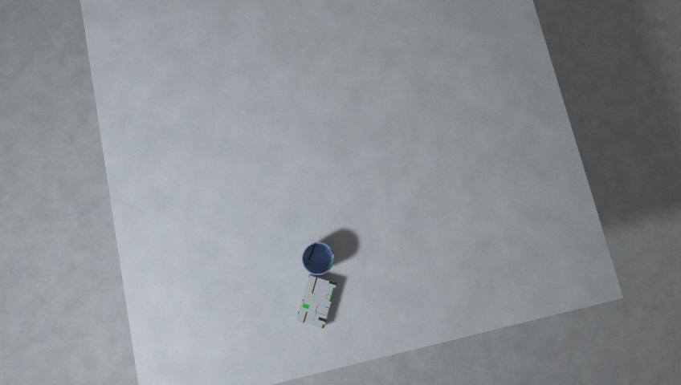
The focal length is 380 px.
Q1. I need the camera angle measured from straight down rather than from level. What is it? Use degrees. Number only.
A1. 8

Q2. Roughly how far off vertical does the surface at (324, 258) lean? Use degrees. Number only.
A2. 90

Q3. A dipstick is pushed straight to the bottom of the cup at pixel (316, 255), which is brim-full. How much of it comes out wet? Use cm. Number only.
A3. 6

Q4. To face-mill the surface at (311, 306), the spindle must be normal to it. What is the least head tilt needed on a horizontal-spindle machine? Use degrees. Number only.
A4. 90

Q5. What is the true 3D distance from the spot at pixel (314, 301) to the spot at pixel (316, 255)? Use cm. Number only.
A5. 9

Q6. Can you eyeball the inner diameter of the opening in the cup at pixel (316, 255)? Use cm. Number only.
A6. 6

